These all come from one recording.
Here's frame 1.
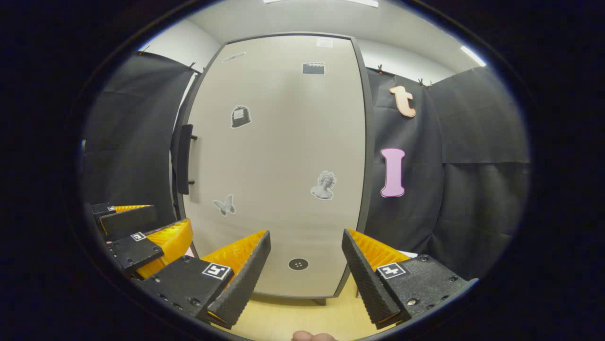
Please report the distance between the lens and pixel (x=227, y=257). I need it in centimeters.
8.7

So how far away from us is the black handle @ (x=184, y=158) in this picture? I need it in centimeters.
22.9

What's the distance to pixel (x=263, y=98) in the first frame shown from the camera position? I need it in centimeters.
25.3

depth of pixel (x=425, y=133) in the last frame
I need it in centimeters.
73.6

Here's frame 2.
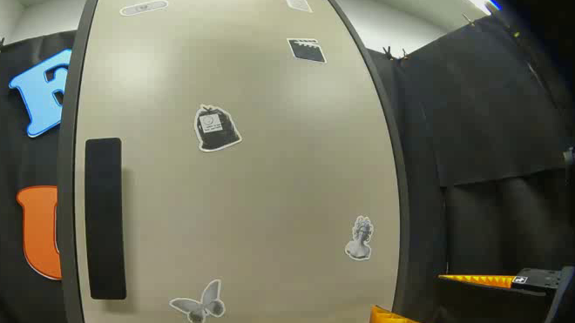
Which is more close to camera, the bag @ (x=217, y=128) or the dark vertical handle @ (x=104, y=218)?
dark vertical handle

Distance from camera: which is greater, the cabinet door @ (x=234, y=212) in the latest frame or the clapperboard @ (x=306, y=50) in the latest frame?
clapperboard

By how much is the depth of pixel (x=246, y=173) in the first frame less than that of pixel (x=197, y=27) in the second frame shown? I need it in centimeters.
4.5

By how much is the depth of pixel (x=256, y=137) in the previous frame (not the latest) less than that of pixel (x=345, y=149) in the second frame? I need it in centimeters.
7.4

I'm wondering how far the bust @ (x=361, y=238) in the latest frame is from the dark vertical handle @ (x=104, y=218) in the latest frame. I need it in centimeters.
27.3

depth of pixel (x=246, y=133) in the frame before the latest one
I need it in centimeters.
25.8

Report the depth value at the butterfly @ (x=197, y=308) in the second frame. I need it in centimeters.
21.9

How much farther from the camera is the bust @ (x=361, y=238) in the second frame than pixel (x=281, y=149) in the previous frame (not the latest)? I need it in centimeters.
5.1

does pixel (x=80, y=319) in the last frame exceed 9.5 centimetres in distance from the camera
yep

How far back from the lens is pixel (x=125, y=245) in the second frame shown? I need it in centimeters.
20.7

